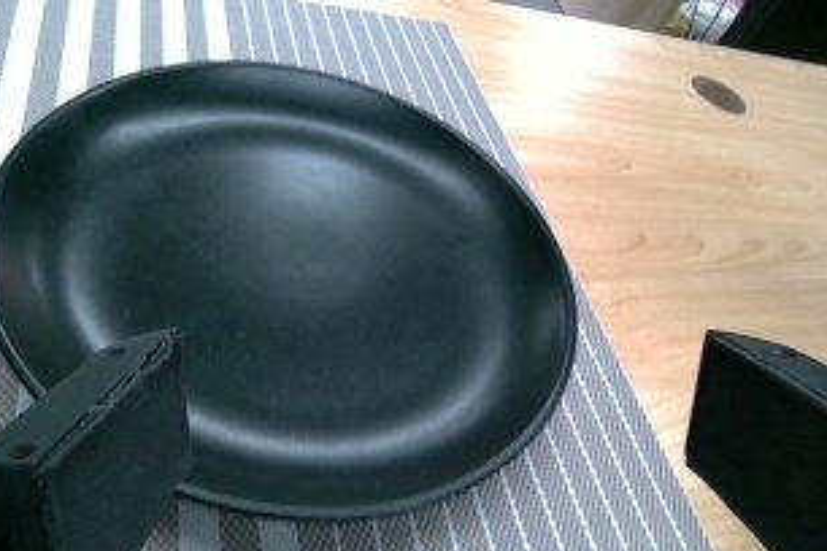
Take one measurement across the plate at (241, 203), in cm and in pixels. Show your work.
Actual span ≈ 19.8 cm
Edge pixels: (38, 124), (518, 447)
Span in the image = √((518 - 38)² + (447 - 124)²) = 579 px
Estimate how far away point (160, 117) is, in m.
0.243
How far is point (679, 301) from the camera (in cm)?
29.8
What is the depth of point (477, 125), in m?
0.339
